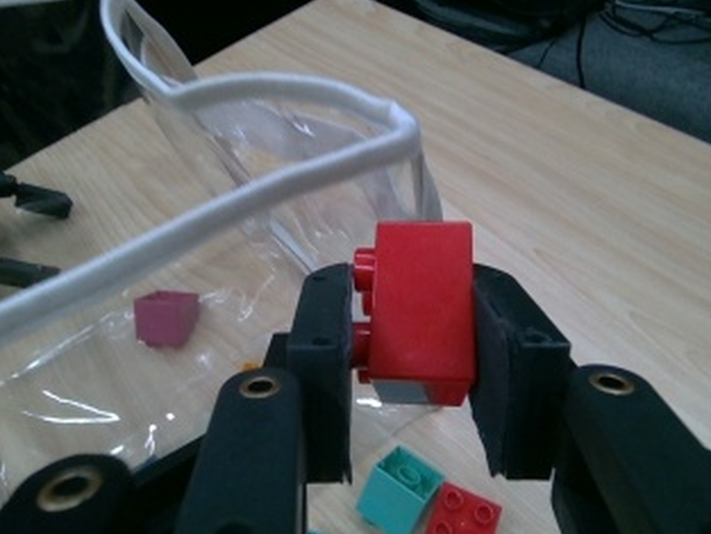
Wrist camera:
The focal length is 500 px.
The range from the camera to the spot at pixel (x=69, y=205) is 42.6 cm.
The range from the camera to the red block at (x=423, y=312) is 9.6 cm.
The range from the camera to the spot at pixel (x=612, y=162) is 39.6 cm.
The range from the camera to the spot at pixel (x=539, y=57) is 153.9 cm.
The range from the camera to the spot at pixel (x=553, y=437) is 7.5 cm.
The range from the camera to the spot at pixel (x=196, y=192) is 43.3 cm.
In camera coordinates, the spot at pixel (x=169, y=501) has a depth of 6.3 cm.
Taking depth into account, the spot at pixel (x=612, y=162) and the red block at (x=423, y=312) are 37.0 cm apart.
